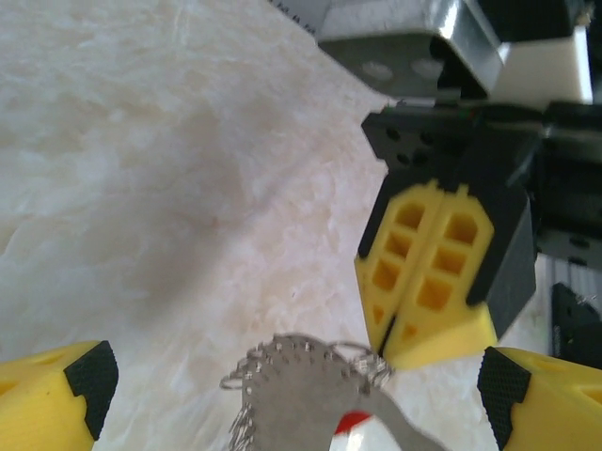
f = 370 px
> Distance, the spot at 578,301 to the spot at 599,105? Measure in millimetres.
Roughly 469 millimetres
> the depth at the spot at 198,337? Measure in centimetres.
Roughly 25.2 centimetres
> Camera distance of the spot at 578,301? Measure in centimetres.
Roughly 47.1 centimetres
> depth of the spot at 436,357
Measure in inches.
Roughly 5.0 inches
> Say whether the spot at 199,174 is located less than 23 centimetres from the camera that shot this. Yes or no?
No
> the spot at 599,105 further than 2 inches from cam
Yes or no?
Yes
